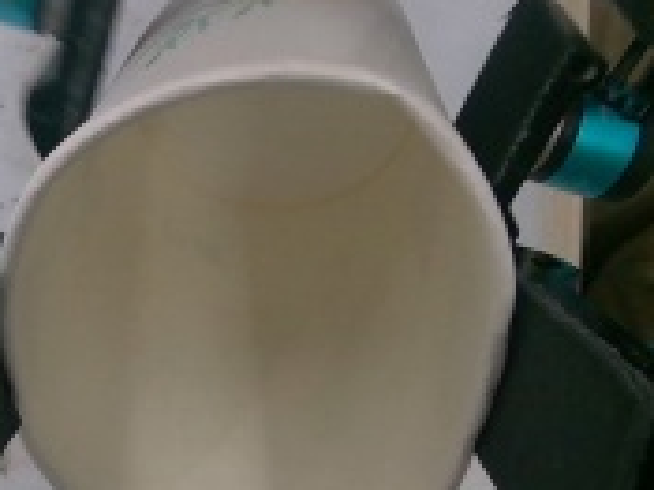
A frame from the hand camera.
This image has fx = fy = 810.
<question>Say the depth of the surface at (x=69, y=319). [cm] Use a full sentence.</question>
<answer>In this image, the depth of the surface at (x=69, y=319) is roughly 10.3 centimetres.</answer>
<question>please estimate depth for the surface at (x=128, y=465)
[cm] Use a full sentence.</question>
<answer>The surface at (x=128, y=465) appears at a camera distance of 10.4 centimetres.</answer>
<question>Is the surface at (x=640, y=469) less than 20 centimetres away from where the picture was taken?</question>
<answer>yes</answer>
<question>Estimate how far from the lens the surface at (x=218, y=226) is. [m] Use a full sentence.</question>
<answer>From the lens, the surface at (x=218, y=226) is about 0.153 metres away.</answer>
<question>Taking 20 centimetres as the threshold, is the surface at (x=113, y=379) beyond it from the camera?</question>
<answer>no</answer>
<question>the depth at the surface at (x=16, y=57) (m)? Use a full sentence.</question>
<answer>Measured from the camera, the surface at (x=16, y=57) is 0.219 metres away.</answer>
